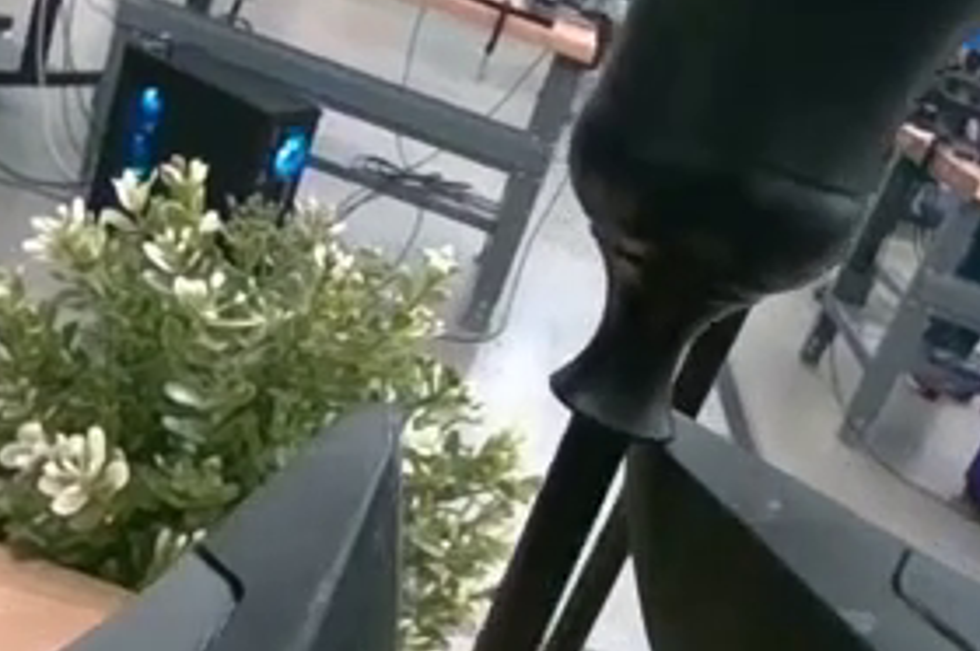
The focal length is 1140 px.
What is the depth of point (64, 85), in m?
3.467
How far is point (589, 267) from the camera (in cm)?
382.1
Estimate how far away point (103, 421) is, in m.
0.263
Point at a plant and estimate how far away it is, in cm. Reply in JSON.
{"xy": [78, 428], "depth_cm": 26.0}
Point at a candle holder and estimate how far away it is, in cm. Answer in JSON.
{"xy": [778, 47], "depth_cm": 8.5}
